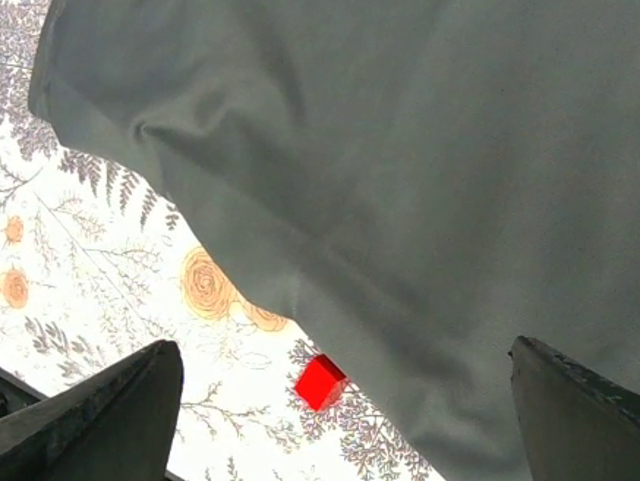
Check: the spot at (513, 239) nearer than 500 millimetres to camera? yep
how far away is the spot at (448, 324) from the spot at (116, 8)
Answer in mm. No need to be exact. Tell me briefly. Estimated: 228 millimetres.
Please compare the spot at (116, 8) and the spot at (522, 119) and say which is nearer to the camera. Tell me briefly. Closer: the spot at (522, 119)
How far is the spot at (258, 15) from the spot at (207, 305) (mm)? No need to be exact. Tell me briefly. The distance is about 145 millimetres.
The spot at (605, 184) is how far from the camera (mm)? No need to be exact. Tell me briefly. Roughly 220 millimetres.
